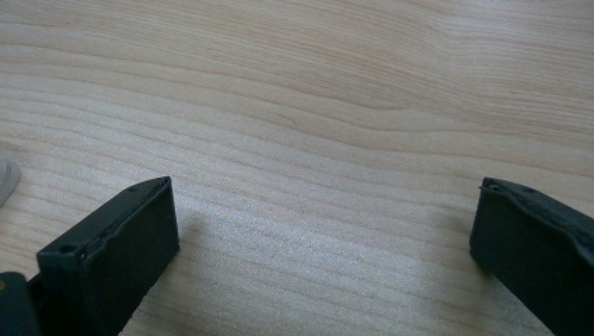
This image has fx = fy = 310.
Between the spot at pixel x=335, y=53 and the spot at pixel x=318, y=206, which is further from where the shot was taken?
The spot at pixel x=335, y=53 is further away.
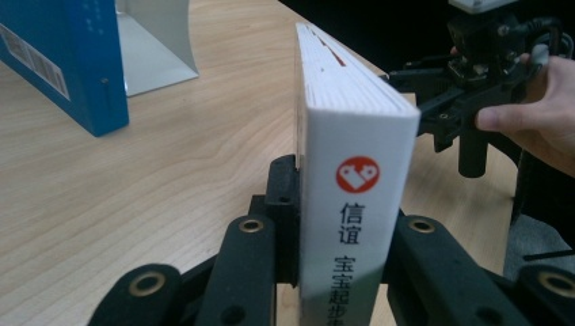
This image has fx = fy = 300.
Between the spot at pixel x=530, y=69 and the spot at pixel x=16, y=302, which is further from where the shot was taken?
The spot at pixel x=530, y=69 is further away.
